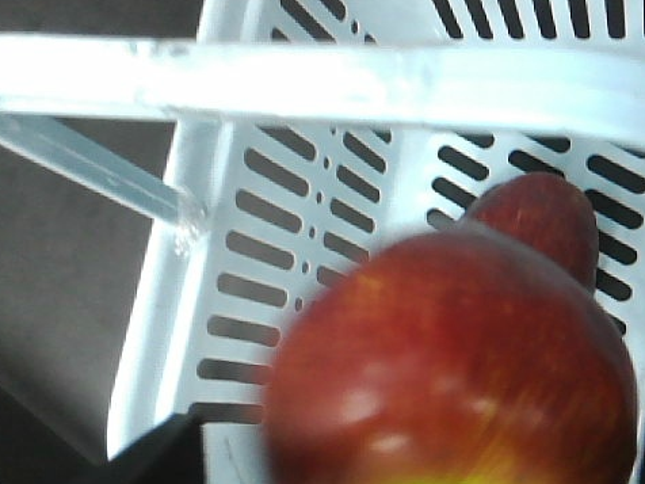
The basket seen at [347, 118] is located 0.061 m from the end effector's fingertips.
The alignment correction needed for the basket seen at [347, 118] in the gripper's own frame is 0.012 m left and 0.058 m up.
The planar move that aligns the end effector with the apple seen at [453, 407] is 0.005 m right and 0.017 m up.
